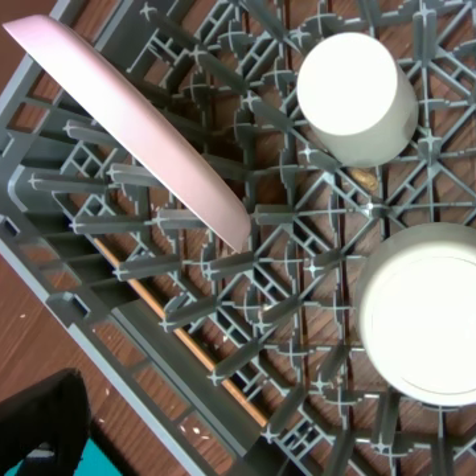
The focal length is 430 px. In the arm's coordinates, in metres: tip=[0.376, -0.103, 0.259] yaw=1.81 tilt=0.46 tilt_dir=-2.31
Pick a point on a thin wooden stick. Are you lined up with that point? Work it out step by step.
Thin wooden stick: at (107, 253)
Spot straight below the gripper: (368, 280)
Error right in the image ~ -0.253 m
Error up in the image ~ 0.003 m
Image right, in the arm's axes = (cos(yaw), sin(yaw)) = (cos(1.81), sin(1.81)) = (-0.237, 0.972)
Image up, in the arm's axes = (-sin(yaw), cos(yaw)) = (-0.972, -0.237)
Move = error right * image right + error up * image up = -0.253 * (-0.237, 0.972) + 0.003 * (-0.972, -0.237) = (0.057, -0.247) m
New position = tip + move = (0.376, -0.103) + (0.057, -0.247) = (0.433, -0.350) m
Distance to move = sqrt(0.057**2 + (-0.247)**2) = 0.253 m
Lined up (within 0.02 m)? 0.253 >= 0.02, so no
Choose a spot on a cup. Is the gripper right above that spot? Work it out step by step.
Cup: at (357, 101)
Spot straight below the gripper: (368, 280)
Error right in the image ~ -0.005 m
Error up in the image ~ 0.103 m
Image right, in the arm's axes = (cos(yaw), sin(yaw)) = (cos(1.81), sin(1.81)) = (-0.237, 0.972)
Image up, in the arm's axes = (-sin(yaw), cos(yaw)) = (-0.972, -0.237)
Move = error right * image right + error up * image up = -0.005 * (-0.237, 0.972) + 0.103 * (-0.972, -0.237) = (-0.099, -0.029) m
New position = tip + move = (0.376, -0.103) + (-0.099, -0.029) = (0.277, -0.132) m
Distance to move = sqrt((-0.099)**2 + (-0.029)**2) = 0.103 m
Lined up (within 0.02 m)? 0.103 >= 0.02, so no
